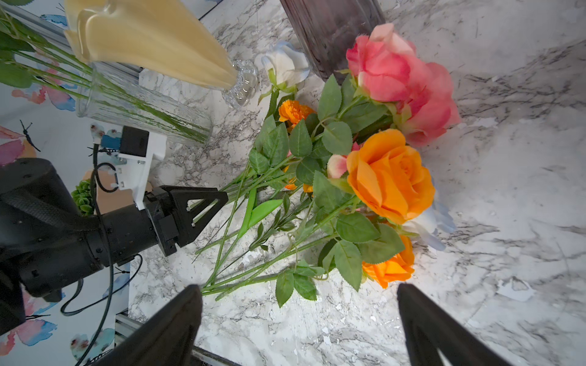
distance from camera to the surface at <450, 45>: 23.6 cm
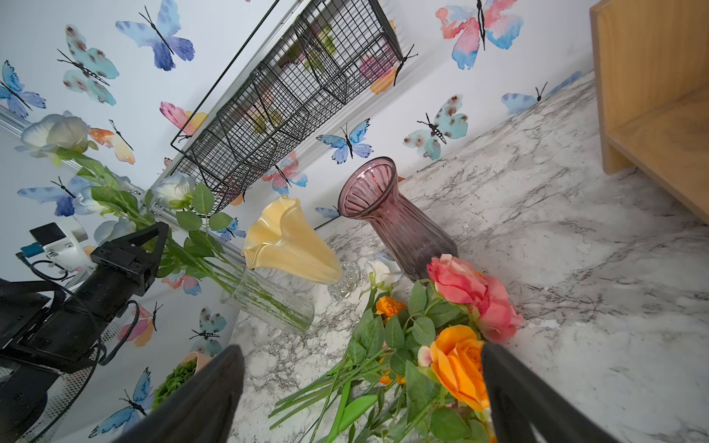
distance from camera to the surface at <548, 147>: 43.8 cm
